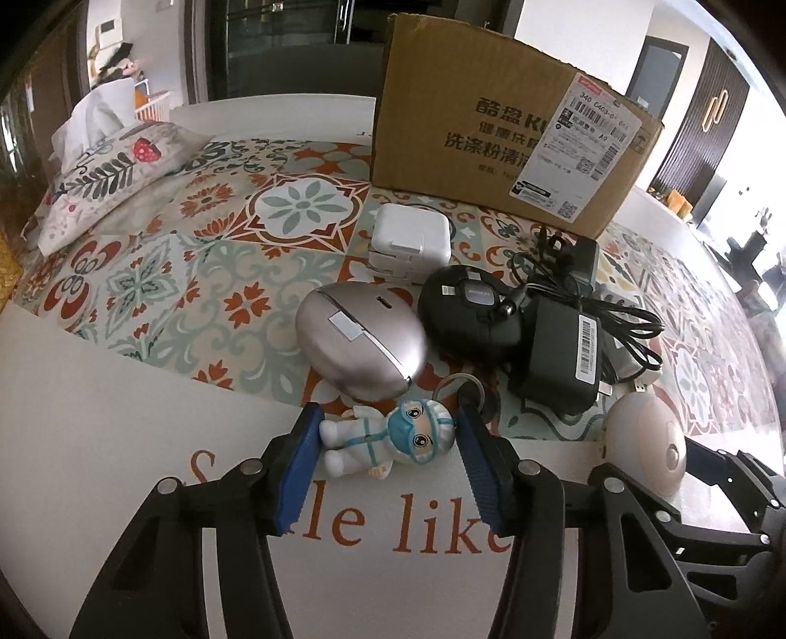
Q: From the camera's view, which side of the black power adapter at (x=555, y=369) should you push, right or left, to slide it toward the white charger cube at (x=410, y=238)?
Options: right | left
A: right
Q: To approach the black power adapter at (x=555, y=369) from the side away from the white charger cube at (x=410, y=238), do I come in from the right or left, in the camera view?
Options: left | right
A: right
